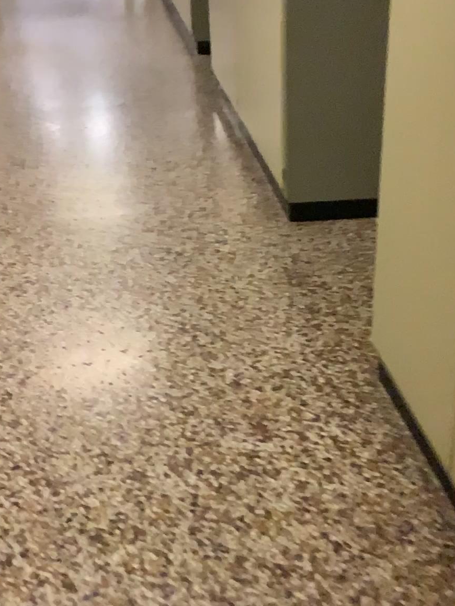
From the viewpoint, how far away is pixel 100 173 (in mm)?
4340

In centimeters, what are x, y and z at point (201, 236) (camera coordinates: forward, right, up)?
(357, -11, 29)

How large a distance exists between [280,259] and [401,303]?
4.02 ft

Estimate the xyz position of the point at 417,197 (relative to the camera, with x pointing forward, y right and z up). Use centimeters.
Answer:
(193, 44, 25)

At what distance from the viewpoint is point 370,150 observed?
3437 mm

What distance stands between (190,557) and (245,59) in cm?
282

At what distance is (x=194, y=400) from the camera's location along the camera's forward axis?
244cm

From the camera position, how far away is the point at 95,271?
10.8 ft

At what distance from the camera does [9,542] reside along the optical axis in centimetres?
194

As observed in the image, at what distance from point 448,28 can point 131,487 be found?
130 cm

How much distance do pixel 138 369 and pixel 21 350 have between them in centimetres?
43

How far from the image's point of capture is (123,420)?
2366 mm

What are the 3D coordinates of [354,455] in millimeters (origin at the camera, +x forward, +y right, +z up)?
(2173, 336, -403)

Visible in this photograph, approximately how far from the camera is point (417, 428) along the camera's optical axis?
2.12 metres

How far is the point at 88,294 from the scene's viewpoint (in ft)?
10.2

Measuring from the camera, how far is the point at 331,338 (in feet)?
8.97

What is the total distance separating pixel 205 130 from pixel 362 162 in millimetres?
1714
